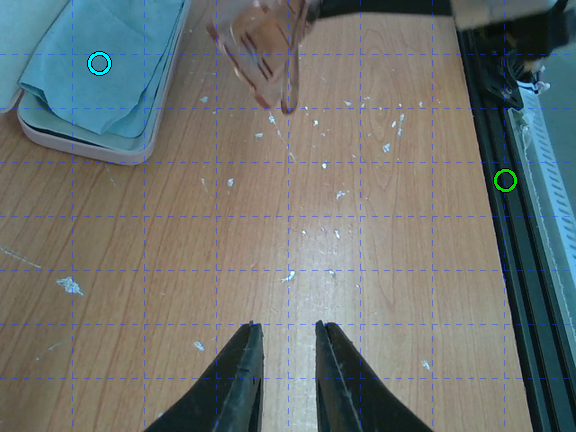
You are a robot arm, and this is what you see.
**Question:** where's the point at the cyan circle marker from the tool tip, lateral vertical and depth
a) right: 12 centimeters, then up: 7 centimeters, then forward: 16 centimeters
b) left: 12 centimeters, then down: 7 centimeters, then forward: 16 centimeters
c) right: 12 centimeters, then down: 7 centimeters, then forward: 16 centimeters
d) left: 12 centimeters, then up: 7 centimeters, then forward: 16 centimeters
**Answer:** d

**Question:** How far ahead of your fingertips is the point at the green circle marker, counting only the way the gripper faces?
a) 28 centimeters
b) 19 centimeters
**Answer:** a

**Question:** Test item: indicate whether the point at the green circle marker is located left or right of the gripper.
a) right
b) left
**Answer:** a

